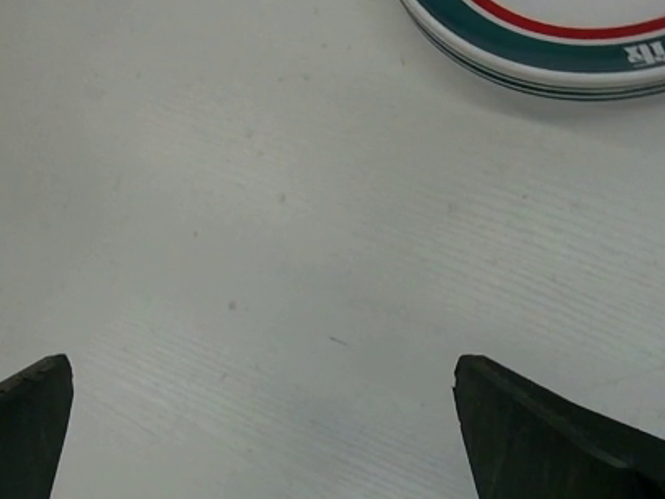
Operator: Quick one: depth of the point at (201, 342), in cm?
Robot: 34.7
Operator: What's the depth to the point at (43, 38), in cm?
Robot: 39.3
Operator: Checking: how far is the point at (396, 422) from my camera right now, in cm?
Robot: 31.9
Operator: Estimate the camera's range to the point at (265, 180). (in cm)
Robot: 34.8
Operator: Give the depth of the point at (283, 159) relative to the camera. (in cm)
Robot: 34.6
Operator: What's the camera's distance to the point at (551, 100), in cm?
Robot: 31.8
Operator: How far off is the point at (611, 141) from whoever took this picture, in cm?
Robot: 30.9
